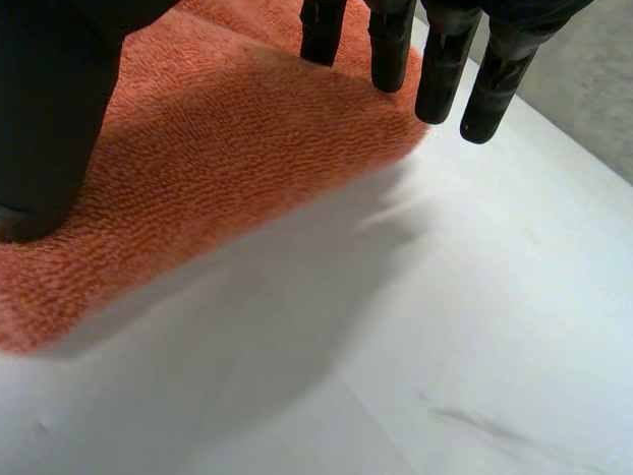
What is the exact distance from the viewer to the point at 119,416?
101mm

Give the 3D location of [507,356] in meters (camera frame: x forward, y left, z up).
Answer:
(0.176, -0.083, -0.052)

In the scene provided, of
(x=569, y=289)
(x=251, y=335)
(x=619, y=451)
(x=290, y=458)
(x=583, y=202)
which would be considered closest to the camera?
(x=290, y=458)

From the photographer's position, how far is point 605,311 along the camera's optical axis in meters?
0.236

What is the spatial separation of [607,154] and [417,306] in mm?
492

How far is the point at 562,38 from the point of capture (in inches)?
20.16

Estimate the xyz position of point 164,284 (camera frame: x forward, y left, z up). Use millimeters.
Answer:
(131, 50, -15)

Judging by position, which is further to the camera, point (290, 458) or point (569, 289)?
point (569, 289)

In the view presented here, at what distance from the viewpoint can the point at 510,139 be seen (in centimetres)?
38.3

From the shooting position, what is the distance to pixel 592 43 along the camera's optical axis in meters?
0.493

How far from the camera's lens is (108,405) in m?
0.102

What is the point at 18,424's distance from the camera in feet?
0.305

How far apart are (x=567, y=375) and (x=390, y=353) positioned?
0.095 meters

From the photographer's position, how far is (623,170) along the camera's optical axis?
50.7cm

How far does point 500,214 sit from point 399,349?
15.3cm

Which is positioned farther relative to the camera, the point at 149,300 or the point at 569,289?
the point at 569,289

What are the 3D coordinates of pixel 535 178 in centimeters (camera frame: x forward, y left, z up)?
(34.2, -18.7, 5.0)

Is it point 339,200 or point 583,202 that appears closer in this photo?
point 339,200

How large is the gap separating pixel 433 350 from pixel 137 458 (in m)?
0.111

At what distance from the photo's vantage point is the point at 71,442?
0.306 ft

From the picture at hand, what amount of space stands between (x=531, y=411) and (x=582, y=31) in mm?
529

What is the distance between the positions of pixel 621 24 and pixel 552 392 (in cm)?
50.6

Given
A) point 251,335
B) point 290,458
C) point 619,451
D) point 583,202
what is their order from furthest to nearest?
point 583,202, point 619,451, point 251,335, point 290,458
